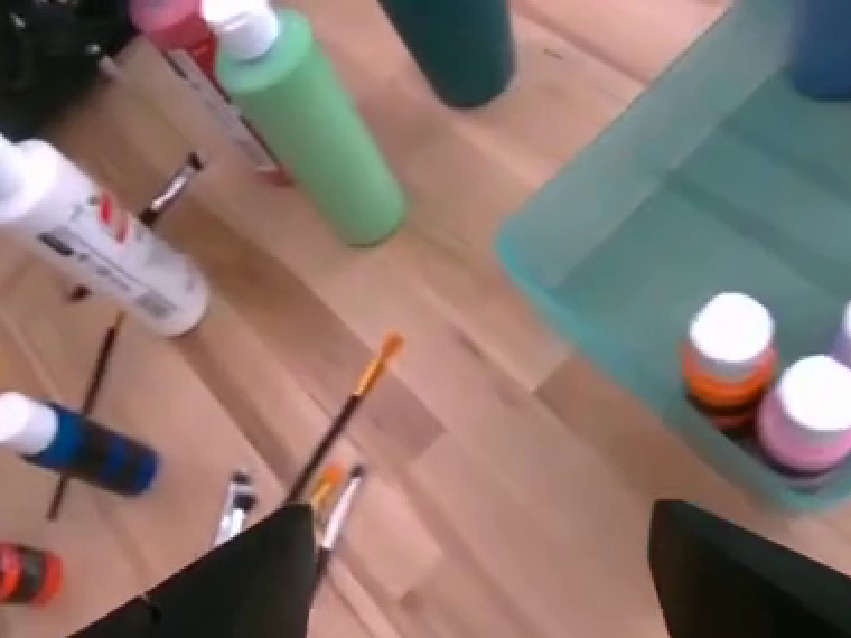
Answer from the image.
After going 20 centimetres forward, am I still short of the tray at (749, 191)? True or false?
True.

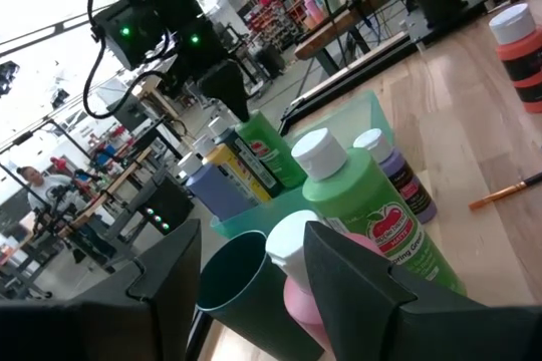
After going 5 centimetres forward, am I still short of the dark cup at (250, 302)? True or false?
True.

